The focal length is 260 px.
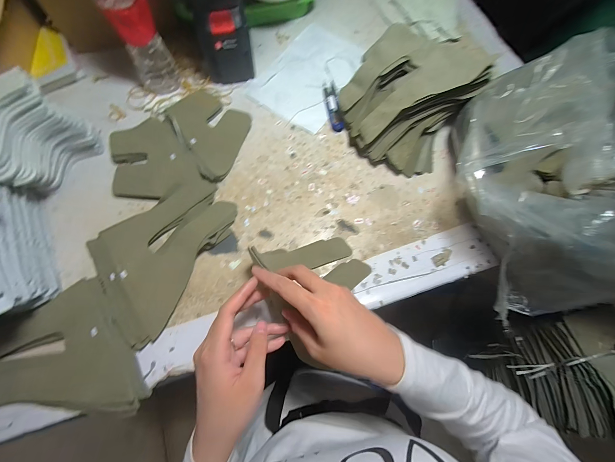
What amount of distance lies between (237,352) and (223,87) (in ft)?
1.35

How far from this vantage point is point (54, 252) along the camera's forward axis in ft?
1.12

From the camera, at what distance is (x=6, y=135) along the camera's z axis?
0.29m

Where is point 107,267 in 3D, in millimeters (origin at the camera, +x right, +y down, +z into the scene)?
(-249, 46, 328)

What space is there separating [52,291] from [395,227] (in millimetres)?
437

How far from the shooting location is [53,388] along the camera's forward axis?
0.29 metres

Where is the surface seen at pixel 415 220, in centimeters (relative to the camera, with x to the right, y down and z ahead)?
(15.4, -1.5, 37.6)

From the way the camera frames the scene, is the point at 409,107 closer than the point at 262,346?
No

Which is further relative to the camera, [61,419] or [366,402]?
[366,402]

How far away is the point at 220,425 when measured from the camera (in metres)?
0.22

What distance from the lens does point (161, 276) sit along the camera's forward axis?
325mm

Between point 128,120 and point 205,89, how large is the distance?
0.13 meters

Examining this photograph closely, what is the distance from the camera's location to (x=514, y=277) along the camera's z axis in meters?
0.33

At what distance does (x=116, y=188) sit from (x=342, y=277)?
0.34 meters

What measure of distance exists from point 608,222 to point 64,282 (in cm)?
61.4

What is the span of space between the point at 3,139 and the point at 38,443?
6.034 feet

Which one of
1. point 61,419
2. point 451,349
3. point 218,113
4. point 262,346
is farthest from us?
point 451,349

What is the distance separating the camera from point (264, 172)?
396 mm

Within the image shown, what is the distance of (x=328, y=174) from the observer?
39.9 cm

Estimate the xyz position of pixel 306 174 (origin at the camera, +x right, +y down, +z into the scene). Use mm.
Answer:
(-1, -85, 398)

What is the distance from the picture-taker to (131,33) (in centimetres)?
34.6

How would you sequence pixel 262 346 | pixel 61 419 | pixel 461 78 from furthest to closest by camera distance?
pixel 461 78 > pixel 61 419 > pixel 262 346
